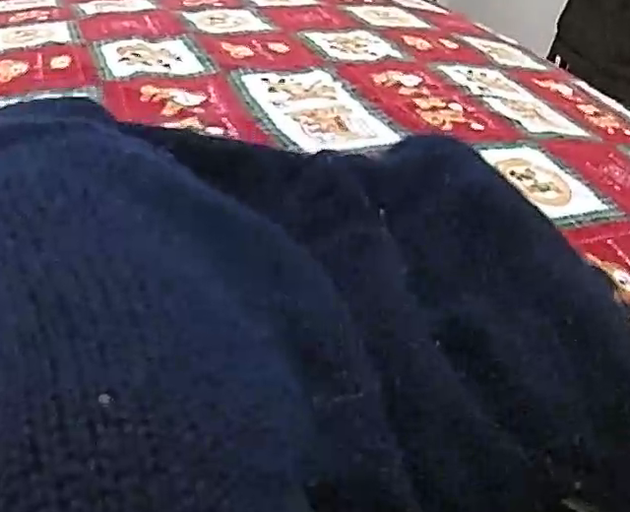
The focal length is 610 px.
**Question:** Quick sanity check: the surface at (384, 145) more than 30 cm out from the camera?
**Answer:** yep

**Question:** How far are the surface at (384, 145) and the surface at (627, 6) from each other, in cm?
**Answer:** roughly 185.8 cm

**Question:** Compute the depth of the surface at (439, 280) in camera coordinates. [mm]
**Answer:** The camera is 176 mm from the surface at (439, 280).

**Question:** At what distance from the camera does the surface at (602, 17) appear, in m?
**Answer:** Roughly 1.816 m.

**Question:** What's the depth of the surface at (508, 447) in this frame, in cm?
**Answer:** Roughly 13.5 cm.

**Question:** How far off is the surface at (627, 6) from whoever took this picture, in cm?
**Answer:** The camera is 171.0 cm from the surface at (627, 6).

